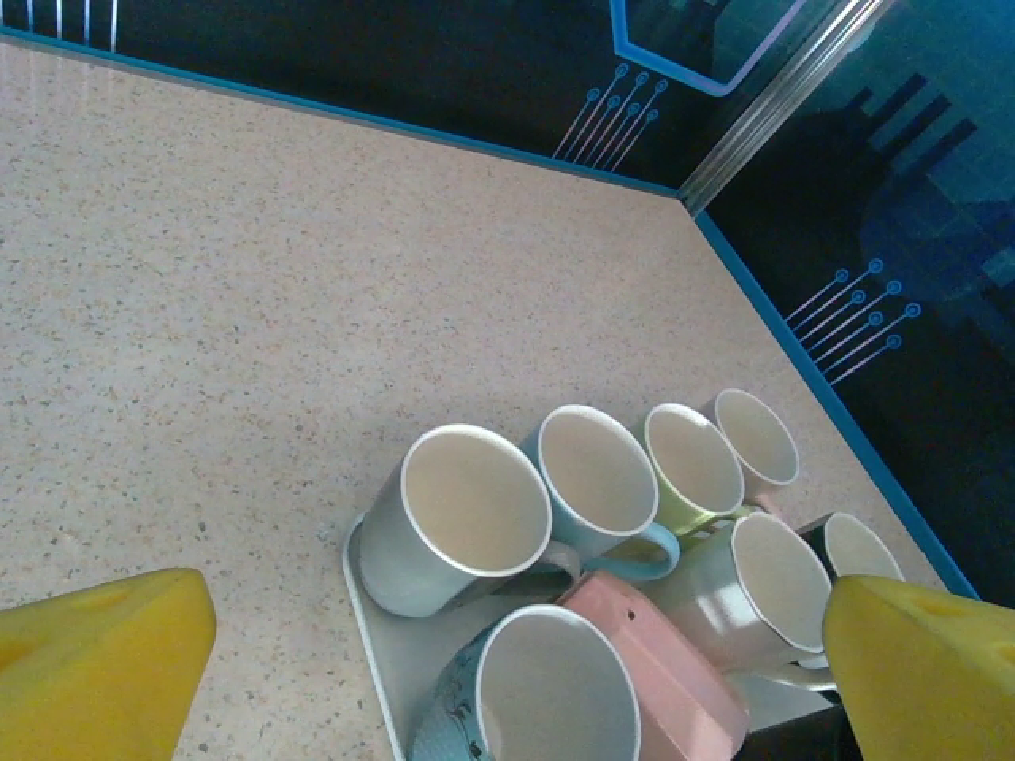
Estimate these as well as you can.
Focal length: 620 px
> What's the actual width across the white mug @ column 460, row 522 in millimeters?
99mm
